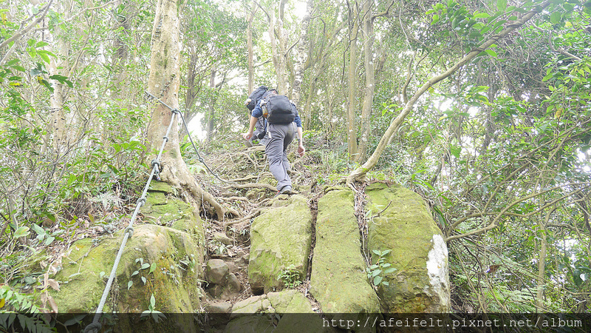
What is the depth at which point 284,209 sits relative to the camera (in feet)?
12.4

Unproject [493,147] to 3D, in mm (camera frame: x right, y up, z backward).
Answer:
(2698, 257, -3902)

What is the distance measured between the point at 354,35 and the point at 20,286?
774 centimetres

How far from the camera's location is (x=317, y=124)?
11.2 metres

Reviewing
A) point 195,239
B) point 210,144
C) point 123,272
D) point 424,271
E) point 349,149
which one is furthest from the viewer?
point 210,144

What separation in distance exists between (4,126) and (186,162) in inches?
98.0

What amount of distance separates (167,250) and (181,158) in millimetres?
1869

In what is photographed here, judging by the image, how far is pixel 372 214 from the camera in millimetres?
3461

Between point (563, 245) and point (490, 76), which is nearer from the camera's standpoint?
point (563, 245)

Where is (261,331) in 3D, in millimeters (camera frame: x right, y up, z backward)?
(-286, -1400, -2436)

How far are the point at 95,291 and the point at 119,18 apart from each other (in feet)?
18.5

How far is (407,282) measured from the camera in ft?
8.98

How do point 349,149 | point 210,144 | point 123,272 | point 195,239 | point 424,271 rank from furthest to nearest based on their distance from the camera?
1. point 210,144
2. point 349,149
3. point 195,239
4. point 424,271
5. point 123,272

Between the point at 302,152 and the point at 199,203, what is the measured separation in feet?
7.17

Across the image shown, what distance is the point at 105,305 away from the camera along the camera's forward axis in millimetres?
1908

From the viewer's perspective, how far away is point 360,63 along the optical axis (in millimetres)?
10227

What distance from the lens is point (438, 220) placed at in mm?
3631

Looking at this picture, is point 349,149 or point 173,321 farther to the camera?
point 349,149

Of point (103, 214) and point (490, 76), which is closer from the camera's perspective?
point (103, 214)

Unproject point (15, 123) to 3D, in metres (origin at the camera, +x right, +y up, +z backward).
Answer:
(-2.79, 0.42, -2.85)

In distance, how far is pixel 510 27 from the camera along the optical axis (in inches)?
134

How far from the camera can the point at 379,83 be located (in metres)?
10.2

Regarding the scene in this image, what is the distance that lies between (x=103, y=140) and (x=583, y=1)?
555 centimetres
